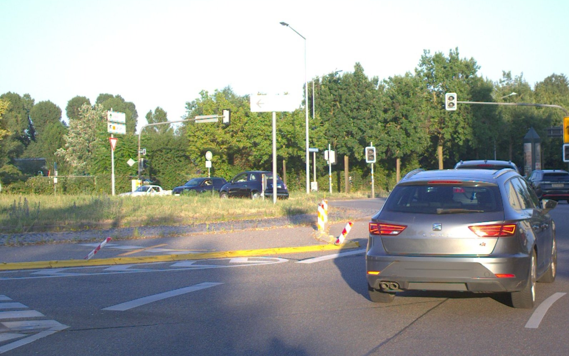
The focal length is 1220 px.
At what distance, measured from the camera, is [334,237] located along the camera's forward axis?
2247 cm

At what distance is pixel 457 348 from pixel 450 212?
2.00 meters

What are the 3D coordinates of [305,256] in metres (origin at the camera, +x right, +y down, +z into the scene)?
(0.32, 1.18, 18.59)

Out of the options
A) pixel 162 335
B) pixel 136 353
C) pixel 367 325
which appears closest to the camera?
pixel 136 353

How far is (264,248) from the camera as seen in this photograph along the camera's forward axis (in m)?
19.1

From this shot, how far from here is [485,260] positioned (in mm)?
11610

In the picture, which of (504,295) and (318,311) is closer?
(504,295)

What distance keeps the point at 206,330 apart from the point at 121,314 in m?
1.30

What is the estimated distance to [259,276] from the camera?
1565 cm

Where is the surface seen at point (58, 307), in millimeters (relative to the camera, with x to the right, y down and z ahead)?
(-2276, 1291, 12320)

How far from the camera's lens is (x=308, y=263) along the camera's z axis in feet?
58.1

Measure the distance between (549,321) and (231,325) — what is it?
3090 millimetres

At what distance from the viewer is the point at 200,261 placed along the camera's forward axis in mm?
17773

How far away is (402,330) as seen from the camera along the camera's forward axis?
11108mm

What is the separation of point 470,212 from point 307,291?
123 inches

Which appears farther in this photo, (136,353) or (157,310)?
(157,310)

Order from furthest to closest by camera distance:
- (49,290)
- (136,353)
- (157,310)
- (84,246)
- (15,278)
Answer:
(84,246) → (15,278) → (49,290) → (157,310) → (136,353)

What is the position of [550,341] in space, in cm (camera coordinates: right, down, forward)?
(230, 140, 1054)

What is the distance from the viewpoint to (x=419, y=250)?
461 inches

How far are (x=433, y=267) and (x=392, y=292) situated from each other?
1.61ft

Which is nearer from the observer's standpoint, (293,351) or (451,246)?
(293,351)

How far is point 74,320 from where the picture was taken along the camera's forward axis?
37.6 feet

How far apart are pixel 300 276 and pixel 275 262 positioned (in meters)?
1.91
